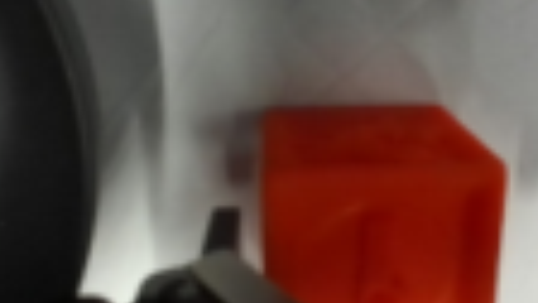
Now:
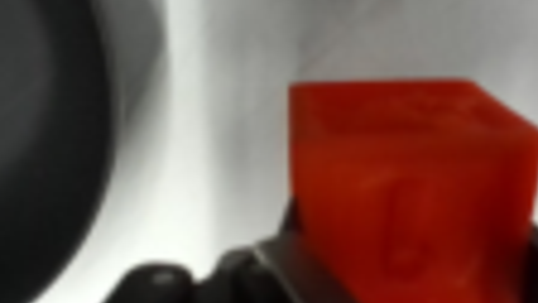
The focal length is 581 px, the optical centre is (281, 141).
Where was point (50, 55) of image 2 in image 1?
[7, 77]
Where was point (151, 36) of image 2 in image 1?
[137, 50]
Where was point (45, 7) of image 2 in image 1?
out of view
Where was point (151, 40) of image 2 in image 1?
[137, 56]
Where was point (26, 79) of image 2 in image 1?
out of view
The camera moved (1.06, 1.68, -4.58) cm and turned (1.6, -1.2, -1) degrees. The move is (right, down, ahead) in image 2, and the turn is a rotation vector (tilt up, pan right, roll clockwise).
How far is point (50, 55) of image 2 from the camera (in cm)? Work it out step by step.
Match in image 1: (7, 77)
Lens distortion: small
Corrected for the turn = (7, 77) rotated by (-1.6, 1.2, 1) degrees = (23, 89)
Parallax in y = 89 - 55 = 34 px
Pixels from centre = 89 - 141 = -52 px
Depth = (focal length * move down - pixels from centre * move ahead) / parallax = (581 * 1.68 - (-52) * (-4.58)) / 34 = (976.08 - 238.16) / 34 = 737.92 / 34 = 21.7 cm
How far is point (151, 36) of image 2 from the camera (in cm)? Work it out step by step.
Match in image 1: (137, 50)
Lens distortion: small
Corrected for the turn = (137, 50) rotated by (-1.6, 1.2, 1) degrees = (152, 65)
Parallax in y = 65 - 36 = 29 px
Pixels from centre = 65 - 141 = -76 px
Depth = (focal length * move down - pixels from centre * move ahead) / parallax = (581 * 1.68 - (-76) * (-4.58)) / 29 = (976.08 - 348.08) / 29 = 628 / 29 = 21.7 cm
